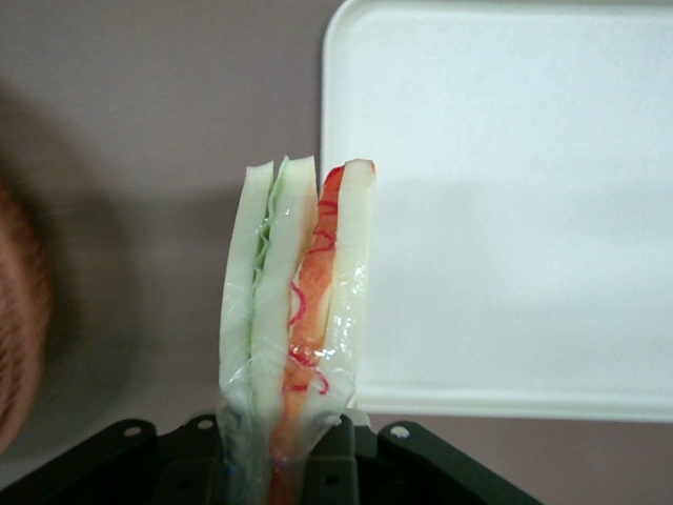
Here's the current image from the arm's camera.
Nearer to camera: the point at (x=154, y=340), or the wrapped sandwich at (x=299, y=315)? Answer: The wrapped sandwich at (x=299, y=315).
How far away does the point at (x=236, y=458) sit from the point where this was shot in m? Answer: 0.093 m.
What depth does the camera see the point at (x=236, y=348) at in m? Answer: 0.129 m.
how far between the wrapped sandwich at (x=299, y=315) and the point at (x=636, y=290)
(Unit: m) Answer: 0.262 m.
